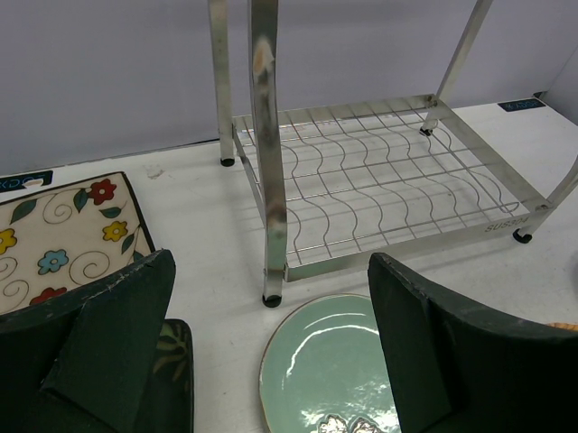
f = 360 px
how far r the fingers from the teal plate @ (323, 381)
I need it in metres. 0.270 metres.
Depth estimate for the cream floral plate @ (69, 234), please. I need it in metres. 0.464 metres.
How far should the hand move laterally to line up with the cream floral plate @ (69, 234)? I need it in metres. 0.277 metres to the left.
